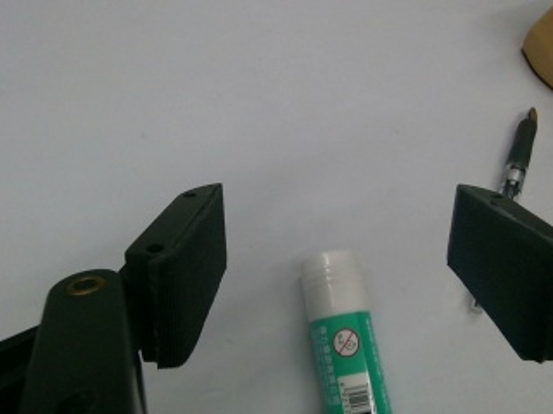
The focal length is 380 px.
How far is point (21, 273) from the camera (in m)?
0.145
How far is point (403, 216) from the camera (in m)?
0.195
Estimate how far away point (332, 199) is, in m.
0.190
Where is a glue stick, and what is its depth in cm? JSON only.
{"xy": [336, 297], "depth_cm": 14.6}
